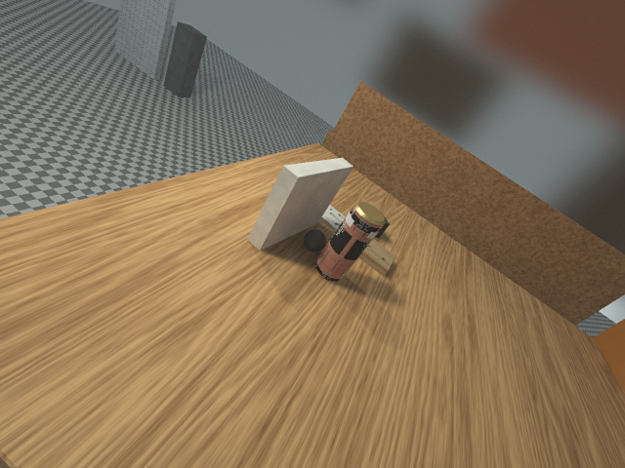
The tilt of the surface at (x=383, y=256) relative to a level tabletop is 1 degree.
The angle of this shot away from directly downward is 59 degrees.
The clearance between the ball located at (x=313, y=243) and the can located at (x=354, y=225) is 8 millimetres.
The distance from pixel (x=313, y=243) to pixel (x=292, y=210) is 79 millimetres.
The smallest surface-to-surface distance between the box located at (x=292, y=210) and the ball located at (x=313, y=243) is 19 millimetres.
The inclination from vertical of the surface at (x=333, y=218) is 88 degrees.
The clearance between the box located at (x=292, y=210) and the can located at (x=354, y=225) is 64 millimetres.
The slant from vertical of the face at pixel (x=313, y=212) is 0 degrees.
